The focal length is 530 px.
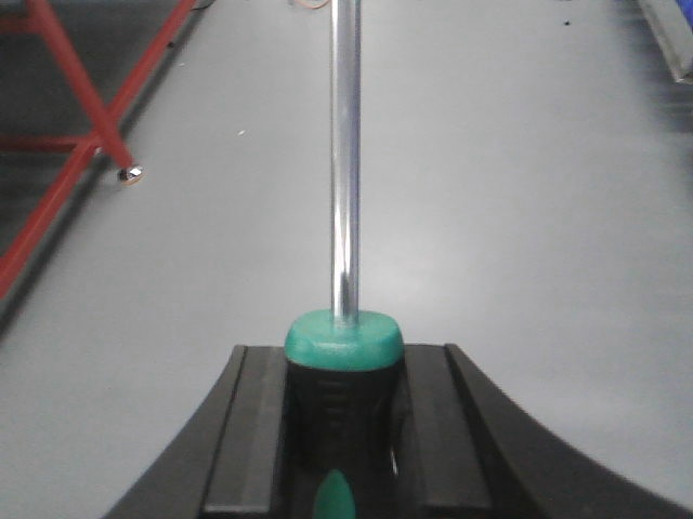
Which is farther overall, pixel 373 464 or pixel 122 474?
pixel 122 474

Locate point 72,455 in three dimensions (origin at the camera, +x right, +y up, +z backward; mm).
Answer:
(-604, -480, -1208)

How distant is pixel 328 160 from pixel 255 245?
32.6cm

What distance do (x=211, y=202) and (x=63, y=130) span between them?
681 millimetres

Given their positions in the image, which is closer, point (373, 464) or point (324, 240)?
point (373, 464)

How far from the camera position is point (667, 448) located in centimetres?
110.2

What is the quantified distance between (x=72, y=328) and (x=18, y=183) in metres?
0.659

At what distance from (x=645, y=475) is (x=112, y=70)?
2235 millimetres

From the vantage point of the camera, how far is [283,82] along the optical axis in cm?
205.1

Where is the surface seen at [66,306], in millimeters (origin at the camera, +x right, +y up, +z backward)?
(-751, -179, -1471)

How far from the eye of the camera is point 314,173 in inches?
67.45

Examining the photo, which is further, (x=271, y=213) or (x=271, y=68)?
(x=271, y=68)

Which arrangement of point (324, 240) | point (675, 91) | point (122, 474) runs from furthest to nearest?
point (675, 91)
point (324, 240)
point (122, 474)

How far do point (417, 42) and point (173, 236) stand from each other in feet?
4.089

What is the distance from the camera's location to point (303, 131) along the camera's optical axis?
185.0 centimetres

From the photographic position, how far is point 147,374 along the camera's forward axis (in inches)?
51.80

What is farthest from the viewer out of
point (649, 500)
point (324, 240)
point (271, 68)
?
point (271, 68)

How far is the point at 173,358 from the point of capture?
1.337 meters

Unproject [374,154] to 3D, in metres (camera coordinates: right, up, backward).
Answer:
(0.099, 0.286, -1.768)

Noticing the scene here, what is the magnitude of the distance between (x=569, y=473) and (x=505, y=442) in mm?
10

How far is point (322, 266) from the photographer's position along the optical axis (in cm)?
148.1

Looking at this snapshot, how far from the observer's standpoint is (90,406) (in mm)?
1278

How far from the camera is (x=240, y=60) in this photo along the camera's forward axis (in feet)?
7.153
